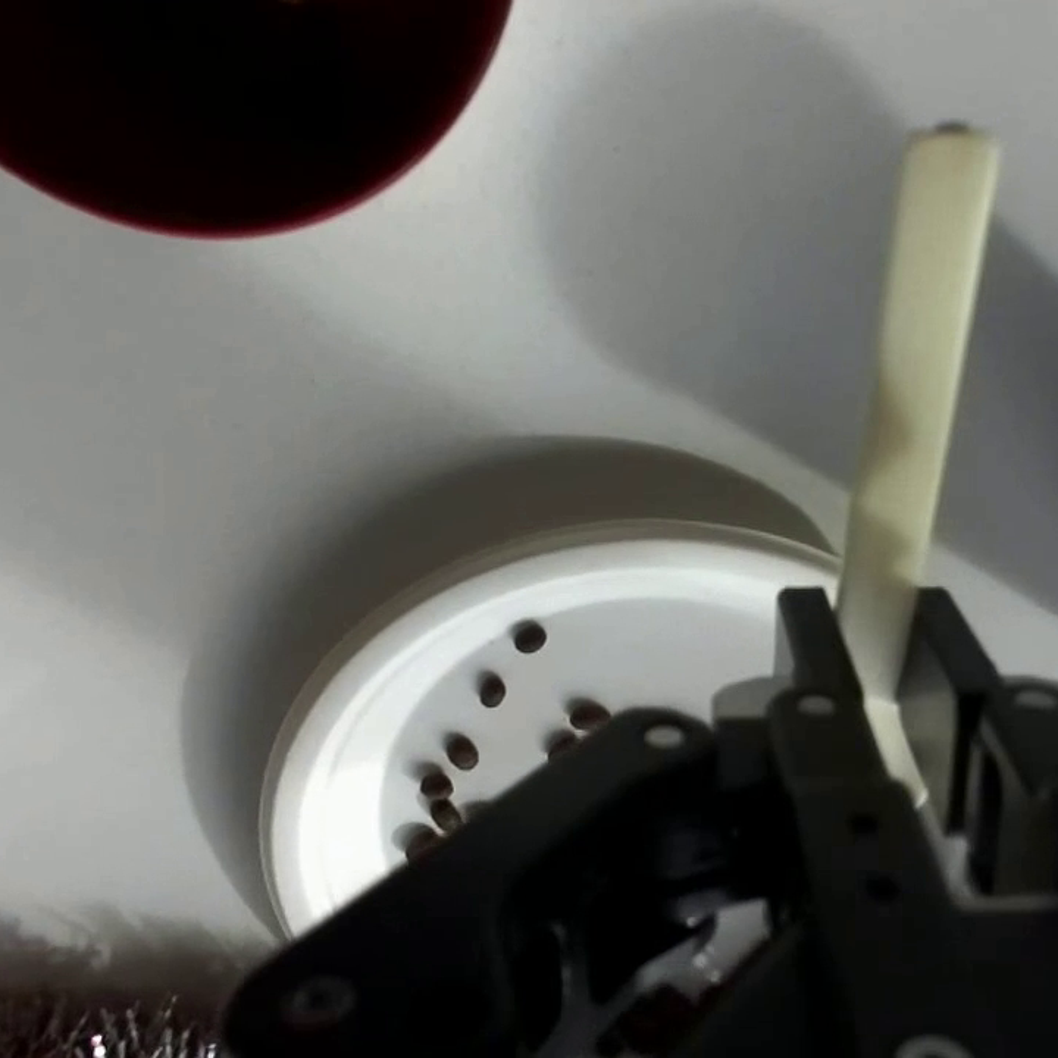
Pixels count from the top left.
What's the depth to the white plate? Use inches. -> 12.0 inches
